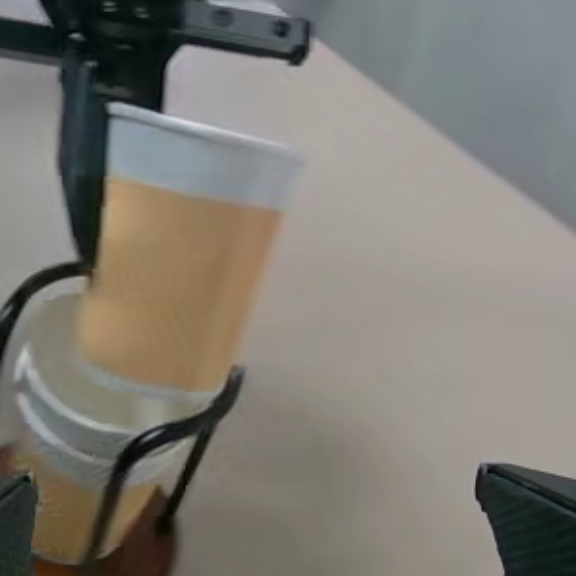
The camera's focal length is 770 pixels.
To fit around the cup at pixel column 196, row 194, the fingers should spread 5 cm.
